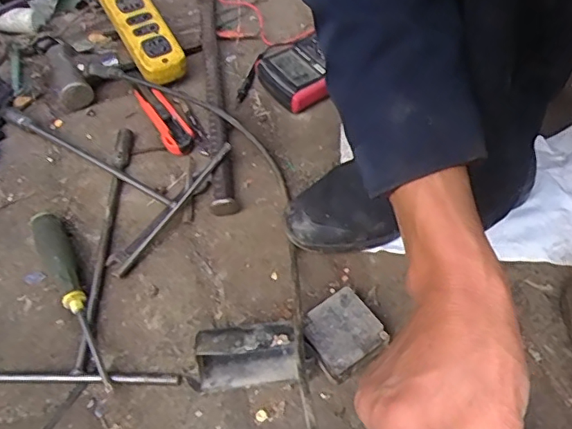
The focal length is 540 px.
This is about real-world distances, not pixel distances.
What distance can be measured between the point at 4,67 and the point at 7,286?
35.7 centimetres

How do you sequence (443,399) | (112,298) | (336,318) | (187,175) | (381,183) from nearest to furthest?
(443,399), (381,183), (336,318), (112,298), (187,175)

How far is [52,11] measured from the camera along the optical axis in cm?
83.0

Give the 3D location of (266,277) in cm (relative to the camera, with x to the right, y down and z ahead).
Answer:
(-2.0, 6.3, 54.2)

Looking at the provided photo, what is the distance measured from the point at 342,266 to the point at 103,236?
0.836ft

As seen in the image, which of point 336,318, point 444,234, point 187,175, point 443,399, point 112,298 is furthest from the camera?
point 187,175

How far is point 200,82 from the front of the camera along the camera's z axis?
2.372ft

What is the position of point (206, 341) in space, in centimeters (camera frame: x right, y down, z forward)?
(-6.7, 10.8, 45.3)

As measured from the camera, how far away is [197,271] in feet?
1.798

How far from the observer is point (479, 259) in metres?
0.279

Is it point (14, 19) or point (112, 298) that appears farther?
point (14, 19)

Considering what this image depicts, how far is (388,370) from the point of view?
27.9 centimetres

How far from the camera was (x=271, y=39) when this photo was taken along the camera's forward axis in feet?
2.461

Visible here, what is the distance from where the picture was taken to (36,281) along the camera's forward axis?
0.558m

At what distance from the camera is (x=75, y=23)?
803mm

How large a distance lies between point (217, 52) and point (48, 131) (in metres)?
0.244

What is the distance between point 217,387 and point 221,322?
0.066 metres

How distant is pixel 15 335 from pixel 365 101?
41.9 cm

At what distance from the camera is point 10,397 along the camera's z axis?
0.486 m

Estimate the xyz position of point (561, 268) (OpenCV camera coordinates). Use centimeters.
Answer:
(27.3, 5.3, 53.0)

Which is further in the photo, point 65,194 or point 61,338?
point 65,194

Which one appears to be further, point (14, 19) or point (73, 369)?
point (14, 19)

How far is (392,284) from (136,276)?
0.258 metres
